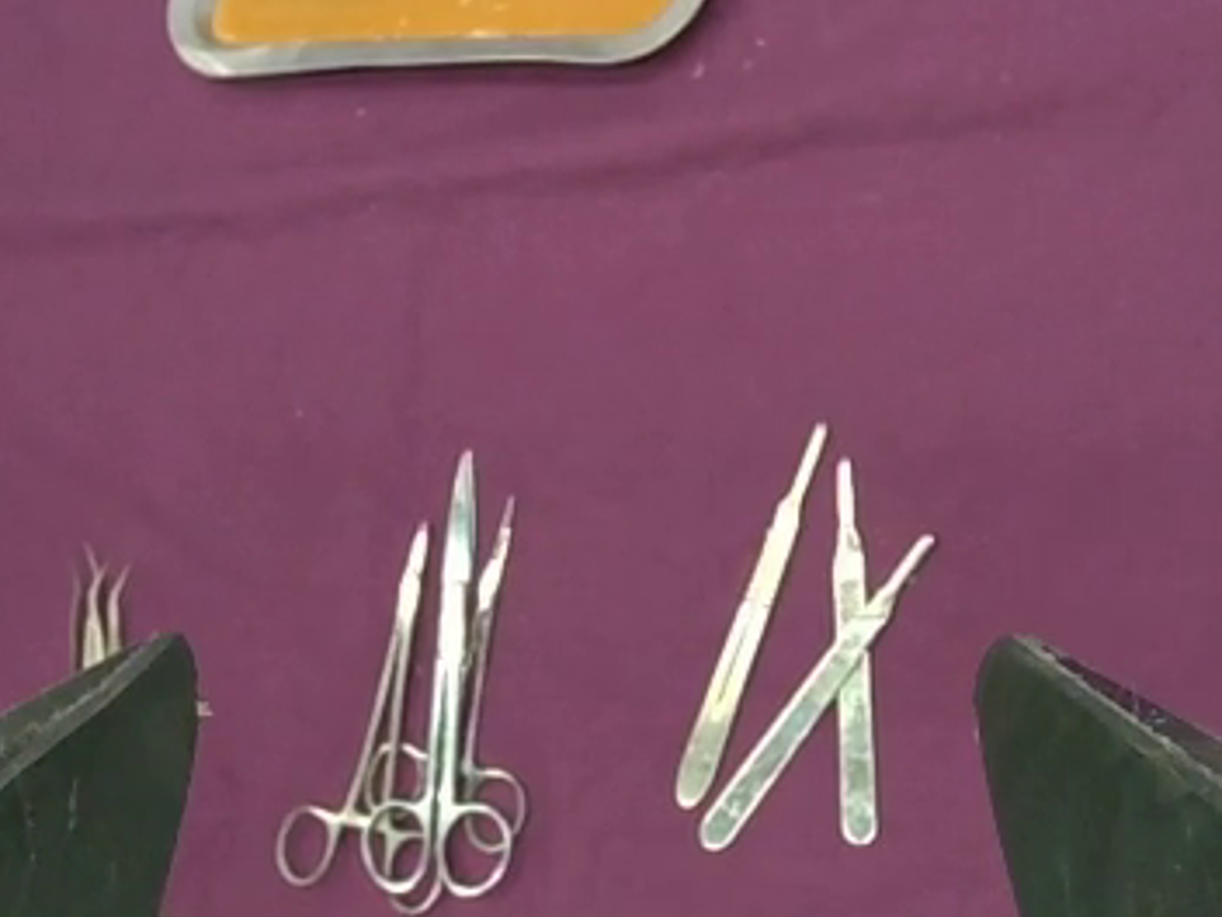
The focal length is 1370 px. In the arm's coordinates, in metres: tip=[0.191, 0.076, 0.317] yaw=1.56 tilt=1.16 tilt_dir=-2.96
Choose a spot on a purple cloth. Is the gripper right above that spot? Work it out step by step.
Purple cloth: pixel (952, 192)
Going straight down, the gripper lands at: (986, 789)
Error right in the image ≈ 0.002 m
Error up in the image ≈ 0.197 m
Image right, in the arm's axes = (cos(yaw), sin(yaw)) = (cos(1.56), sin(1.56)) = (0.011, 1.000)
Image up, in the arm's axes = (-sin(yaw), cos(yaw)) = (-1.000, 0.011)
Move = error right × image right + error up × image up = 0.002 × (0.011, 1.000) + 0.197 × (-1.000, 0.011) = (-0.197, 0.004) m
Target = tip + move = (0.191, 0.076) + (-0.197, 0.004) = (-0.006, 0.080) m
Length of the move = √((-0.197)² + 0.004²) = 0.197 m
Lined up (within 0.02 m)? 0.197 ≥ 0.02, so no
